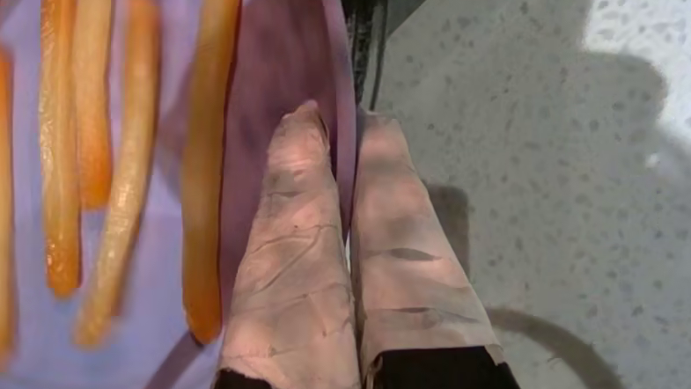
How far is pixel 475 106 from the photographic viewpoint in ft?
0.631

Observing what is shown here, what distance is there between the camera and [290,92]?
0.466 ft

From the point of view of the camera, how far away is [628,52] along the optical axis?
0.582 feet

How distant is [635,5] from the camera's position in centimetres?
17.4

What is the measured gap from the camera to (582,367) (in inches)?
7.83

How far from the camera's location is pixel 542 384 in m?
0.203

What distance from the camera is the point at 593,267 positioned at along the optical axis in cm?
19.2

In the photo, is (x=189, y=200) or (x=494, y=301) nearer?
(x=189, y=200)

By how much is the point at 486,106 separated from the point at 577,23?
1.42 inches

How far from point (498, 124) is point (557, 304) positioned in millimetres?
62

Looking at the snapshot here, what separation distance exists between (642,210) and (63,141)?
180mm

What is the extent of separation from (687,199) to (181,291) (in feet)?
0.503

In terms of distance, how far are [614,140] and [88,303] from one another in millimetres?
172

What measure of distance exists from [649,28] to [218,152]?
0.429 feet

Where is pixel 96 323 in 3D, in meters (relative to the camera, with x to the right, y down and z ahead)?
(-0.080, 0.041, 0.176)

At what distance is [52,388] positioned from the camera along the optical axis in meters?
0.179

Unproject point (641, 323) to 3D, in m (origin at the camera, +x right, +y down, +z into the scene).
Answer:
(0.091, 0.040, 0.191)

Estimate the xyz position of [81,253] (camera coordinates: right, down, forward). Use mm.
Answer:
(-84, 19, 174)

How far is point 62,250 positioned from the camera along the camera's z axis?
17.4 centimetres
